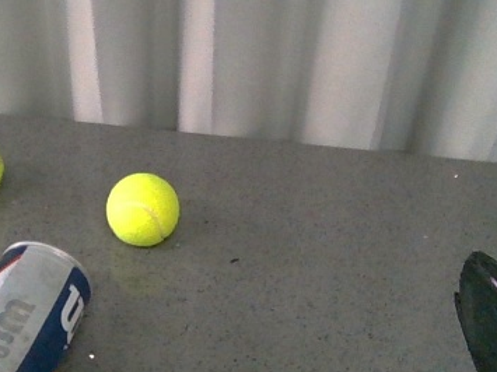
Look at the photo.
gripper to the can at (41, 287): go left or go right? left
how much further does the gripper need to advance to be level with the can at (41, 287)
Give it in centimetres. 20.8
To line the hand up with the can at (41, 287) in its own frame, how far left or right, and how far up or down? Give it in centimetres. left 9.9, down 21.4
